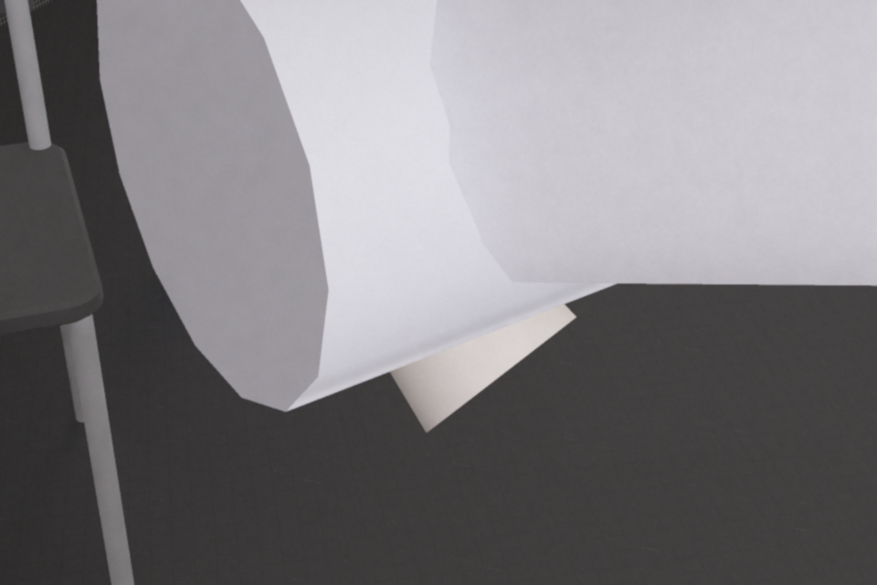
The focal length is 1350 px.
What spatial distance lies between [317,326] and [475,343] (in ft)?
0.851

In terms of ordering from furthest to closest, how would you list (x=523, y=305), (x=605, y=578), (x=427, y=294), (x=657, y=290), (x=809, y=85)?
1. (x=657, y=290)
2. (x=605, y=578)
3. (x=523, y=305)
4. (x=427, y=294)
5. (x=809, y=85)

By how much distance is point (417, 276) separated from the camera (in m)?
0.195

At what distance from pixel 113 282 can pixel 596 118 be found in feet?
7.456

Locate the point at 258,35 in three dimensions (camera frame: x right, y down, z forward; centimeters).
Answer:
(-2.4, -3.4, 18.0)

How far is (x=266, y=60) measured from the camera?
0.180 m

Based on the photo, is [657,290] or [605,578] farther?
[657,290]

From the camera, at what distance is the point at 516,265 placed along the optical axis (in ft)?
0.667

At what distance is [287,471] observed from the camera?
1.952 meters

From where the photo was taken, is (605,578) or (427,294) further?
(605,578)

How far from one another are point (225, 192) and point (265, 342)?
0.080 ft

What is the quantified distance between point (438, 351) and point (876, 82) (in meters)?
0.100

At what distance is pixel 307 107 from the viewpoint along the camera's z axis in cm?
18.0

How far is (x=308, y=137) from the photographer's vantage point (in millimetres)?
179

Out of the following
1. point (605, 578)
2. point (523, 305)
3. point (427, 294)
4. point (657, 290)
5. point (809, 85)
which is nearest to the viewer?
point (809, 85)

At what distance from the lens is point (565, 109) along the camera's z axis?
0.572ft

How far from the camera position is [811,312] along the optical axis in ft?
7.594

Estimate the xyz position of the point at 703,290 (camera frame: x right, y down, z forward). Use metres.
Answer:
(0.466, -0.004, 2.369)

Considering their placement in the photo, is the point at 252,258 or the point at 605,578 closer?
the point at 252,258

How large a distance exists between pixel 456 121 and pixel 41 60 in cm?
316.2

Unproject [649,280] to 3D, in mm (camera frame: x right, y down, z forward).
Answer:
(30, -2, 191)

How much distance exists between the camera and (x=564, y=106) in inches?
6.87

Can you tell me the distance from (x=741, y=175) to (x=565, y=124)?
25mm
